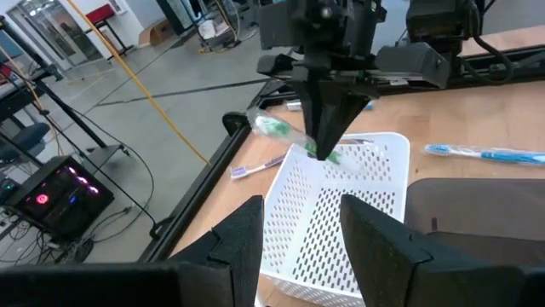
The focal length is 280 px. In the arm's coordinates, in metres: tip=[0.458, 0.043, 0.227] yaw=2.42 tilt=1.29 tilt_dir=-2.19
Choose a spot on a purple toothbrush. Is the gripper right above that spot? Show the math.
Purple toothbrush: pixel (242, 171)
Where the gripper would land: below the image
Gap right in the image: about -0.142 m
Gap up in the image: about 0.298 m
Image right, in the arm's axes = (cos(yaw), sin(yaw)) = (cos(2.42), sin(2.42)) = (-0.751, 0.661)
Image up, in the arm's axes = (-sin(yaw), cos(yaw)) = (-0.661, -0.751)
Move = gap right * image right + gap up * image up = -0.142 * (-0.751, 0.661) + 0.298 * (-0.661, -0.751) = (-0.090, -0.318) m
New position = tip + move = (0.458, 0.043) + (-0.090, -0.318) = (0.368, -0.275) m
Distance to move = sqrt((-0.090)^2 + (-0.318)^2) = 0.330 m
Lined up (within 0.02 m)? 0.330 >= 0.02, so no
